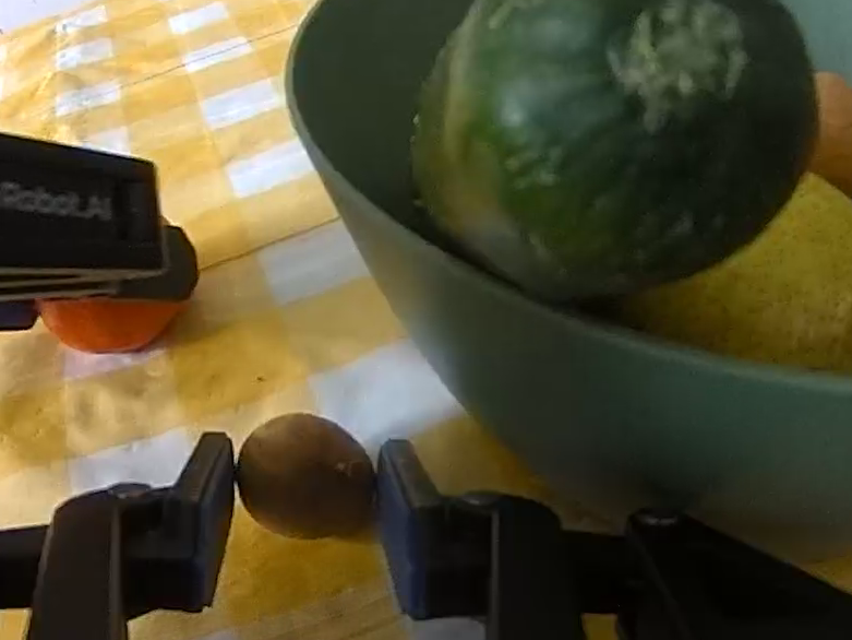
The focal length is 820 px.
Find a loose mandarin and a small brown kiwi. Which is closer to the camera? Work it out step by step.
Loose mandarin: pixel (109, 324), depth ≈ 20.8 cm
Small brown kiwi: pixel (308, 475), depth ≈ 12.9 cm
Compare the depths: 12.9 < 20.8
Closer to the camera: small brown kiwi
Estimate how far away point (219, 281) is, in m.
0.238
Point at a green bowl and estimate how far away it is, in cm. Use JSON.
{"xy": [704, 404], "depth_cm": 8.1}
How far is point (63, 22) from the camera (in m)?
0.456
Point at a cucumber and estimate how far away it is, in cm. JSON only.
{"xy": [616, 120], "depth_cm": 5.0}
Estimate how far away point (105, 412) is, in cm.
20.7
